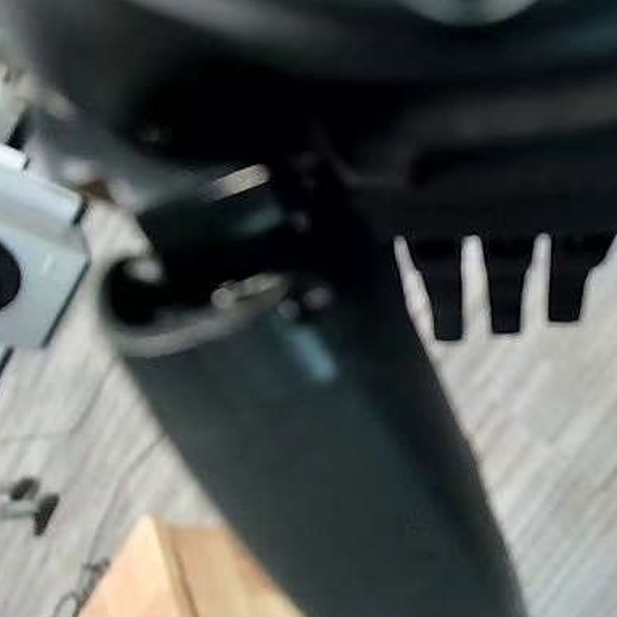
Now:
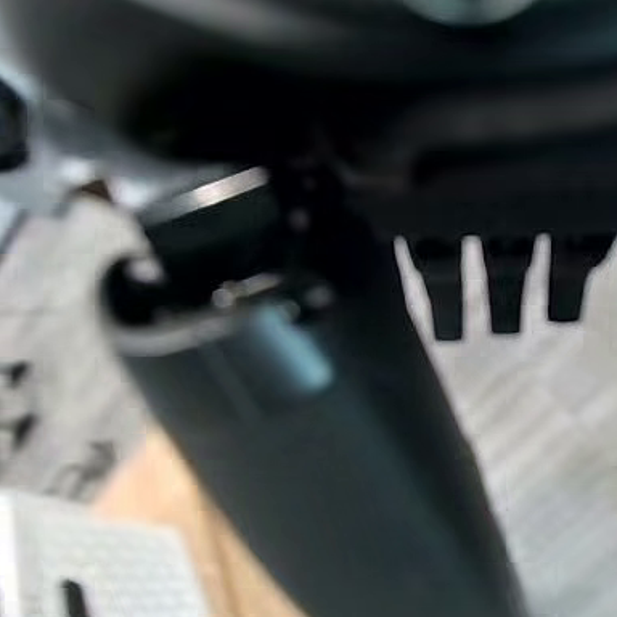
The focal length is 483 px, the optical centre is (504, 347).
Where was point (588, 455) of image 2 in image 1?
[573, 482]
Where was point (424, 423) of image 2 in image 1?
on the gripper
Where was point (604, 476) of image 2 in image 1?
[592, 500]
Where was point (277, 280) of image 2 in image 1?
on the gripper
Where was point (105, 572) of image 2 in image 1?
out of view
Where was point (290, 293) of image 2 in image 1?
on the gripper
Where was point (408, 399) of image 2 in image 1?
on the gripper
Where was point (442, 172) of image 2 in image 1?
on the gripper
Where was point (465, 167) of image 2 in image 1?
on the gripper
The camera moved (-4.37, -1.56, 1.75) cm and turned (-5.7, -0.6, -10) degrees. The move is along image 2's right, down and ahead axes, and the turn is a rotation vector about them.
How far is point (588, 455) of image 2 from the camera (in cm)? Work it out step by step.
In image 1: (573, 482)
Lens distortion: small
Without the rotation = (573, 482) rotated by (5.7, 0.6, 10) degrees = (557, 442)
Shift in x = 557 - 588 = -31 px
Pixels from centre = 557 - 504 = 53 px
Depth = (focal length * move right - pixels from centre * move ahead) / shift = (483 * (-4.37) - 53 * 1.75) / (-31) = (-2110.71 - 92.75) / (-31) = -2203.46 / (-31) = 71.1 cm
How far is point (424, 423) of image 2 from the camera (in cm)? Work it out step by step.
In image 1: it moves with the camera, so can't triangulate
Depth: about 9.7 cm
